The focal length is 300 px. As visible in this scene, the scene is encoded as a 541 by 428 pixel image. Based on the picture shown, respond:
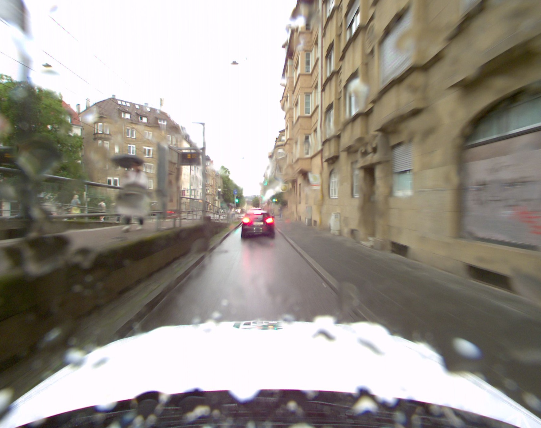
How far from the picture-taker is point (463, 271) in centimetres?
635

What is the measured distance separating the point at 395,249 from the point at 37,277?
9.18 m

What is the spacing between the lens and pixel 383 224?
9.83 m

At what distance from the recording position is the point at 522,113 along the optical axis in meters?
5.22

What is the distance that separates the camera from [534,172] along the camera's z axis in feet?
16.4

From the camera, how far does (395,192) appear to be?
9628mm

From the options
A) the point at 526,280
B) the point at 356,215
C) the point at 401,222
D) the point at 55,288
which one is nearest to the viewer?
the point at 55,288

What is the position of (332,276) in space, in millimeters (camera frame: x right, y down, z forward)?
(1269, 1290, 6323)

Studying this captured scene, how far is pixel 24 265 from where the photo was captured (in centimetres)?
263

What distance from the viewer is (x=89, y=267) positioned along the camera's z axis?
3.51m

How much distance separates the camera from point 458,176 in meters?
6.62

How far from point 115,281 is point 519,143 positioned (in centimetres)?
693

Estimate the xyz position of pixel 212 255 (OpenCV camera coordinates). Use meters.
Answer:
(-1.94, 1.32, 9.70)

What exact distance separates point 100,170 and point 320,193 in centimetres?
5034

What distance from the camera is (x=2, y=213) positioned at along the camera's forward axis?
253cm

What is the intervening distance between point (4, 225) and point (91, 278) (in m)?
1.18

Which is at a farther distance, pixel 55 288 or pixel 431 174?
pixel 431 174

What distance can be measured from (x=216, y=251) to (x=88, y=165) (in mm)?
57957

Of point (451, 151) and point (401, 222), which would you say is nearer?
point (451, 151)

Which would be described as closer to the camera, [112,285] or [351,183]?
[112,285]

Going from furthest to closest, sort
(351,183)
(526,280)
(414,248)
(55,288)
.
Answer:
(351,183) > (414,248) > (526,280) > (55,288)

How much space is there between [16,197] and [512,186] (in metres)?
7.10

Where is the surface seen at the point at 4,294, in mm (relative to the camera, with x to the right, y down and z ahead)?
(-2134, 632, 2273)
